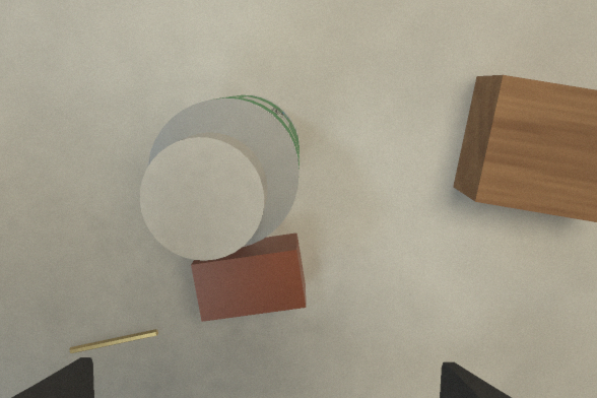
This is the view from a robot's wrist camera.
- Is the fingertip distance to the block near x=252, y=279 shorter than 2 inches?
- no
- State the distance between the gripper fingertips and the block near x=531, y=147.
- about 5.5 inches
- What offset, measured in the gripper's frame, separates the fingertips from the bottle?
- 0.4 inches left; 1.9 inches up; 0.5 inches forward
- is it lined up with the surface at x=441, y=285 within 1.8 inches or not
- no
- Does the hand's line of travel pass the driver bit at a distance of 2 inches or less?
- no
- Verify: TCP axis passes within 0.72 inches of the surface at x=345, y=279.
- no
